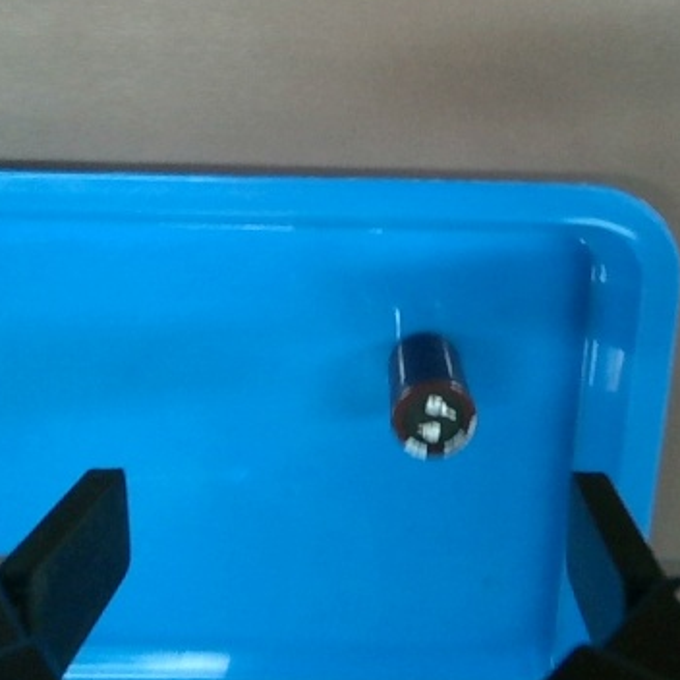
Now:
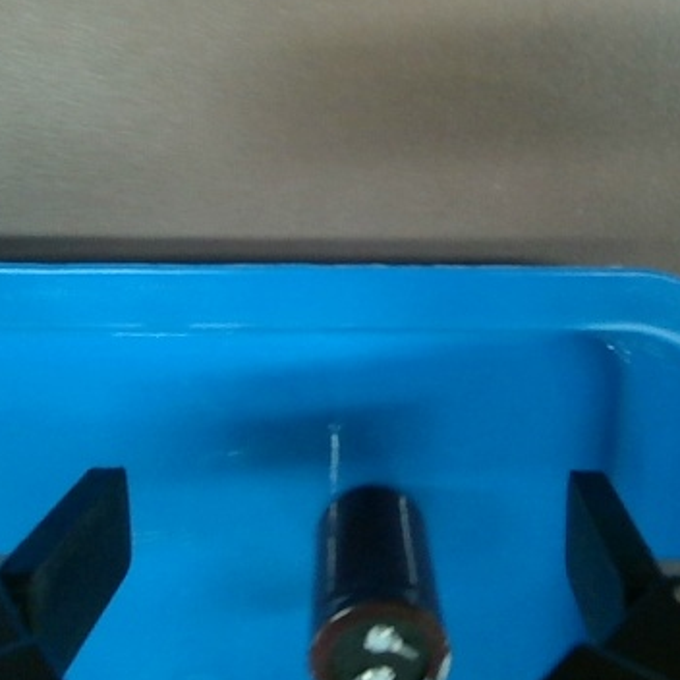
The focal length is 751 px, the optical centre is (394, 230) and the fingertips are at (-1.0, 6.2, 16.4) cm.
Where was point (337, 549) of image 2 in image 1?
[404, 365]
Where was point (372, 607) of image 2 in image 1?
[429, 387]
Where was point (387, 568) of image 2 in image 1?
[437, 371]
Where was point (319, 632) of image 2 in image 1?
[397, 401]
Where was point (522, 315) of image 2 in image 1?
[520, 213]
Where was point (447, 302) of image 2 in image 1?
[470, 204]
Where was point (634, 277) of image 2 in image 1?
[594, 190]
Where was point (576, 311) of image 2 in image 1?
[555, 211]
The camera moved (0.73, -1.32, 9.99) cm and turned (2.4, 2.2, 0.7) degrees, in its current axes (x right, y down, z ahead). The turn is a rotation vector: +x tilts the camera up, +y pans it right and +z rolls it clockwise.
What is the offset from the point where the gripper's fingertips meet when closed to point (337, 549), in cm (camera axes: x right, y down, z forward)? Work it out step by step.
Match in image 1: (404, 365)
Lens distortion: small
Without the rotation = (404, 365) rotated by (-2.4, -2.2, -0.7) degrees = (377, 398)
Shift in y = 398 - 549 = -151 px
Pixels from centre = 398 - 230 = 168 px
Depth = (focal length * move down - pixels from centre * move ahead) / shift = (751 * (-1.32) - 168 * 9.99) / (-151) = (-991.32 - 1678.32) / (-151) = -2669.64 / (-151) = 17.7 cm
Right of the camera = (x - centre x) * depth / focal length = (337 - 394) * 17.7 / 751 = -1.3 cm
Down from the camera = (y - centre y) * depth / focal length = (549 - 230) * 17.7 / 751 = 7.5 cm
Offset = (right, down, depth) - fingertips = (-1.3, 7.5, 17.7) - (-1.0, 6.2, 16.4) = (-0.3, 1.3, 1.3) cm
Between the fingers? maybe
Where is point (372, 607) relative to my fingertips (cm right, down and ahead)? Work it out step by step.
Match in image 1: (429, 387)
Lens distortion: small
Without the rotation = (429, 387) rotated by (-2.4, -2.2, -0.7) degrees = (402, 420)
Shift in y = 420 - 607 = -187 px
Pixels from centre = 420 - 230 = 190 px
Depth = (focal length * move down - pixels from centre * move ahead) / shift = (751 * (-1.32) - 190 * 9.99) / (-187) = (-991.32 - 1898.1) / (-187) = -2889.42 / (-187) = 15.5 cm
Right of the camera = (x - centre x) * depth / focal length = (372 - 394) * 15.5 / 751 = -0.5 cm
Down from the camera = (y - centre y) * depth / focal length = (607 - 230) * 15.5 / 751 = 7.8 cm
Offset = (right, down, depth) - fingertips = (-0.5, 7.8, 15.5) - (-1.0, 6.2, 16.4) = (0.5, 1.6, -0.9) cm
Between the fingers? maybe
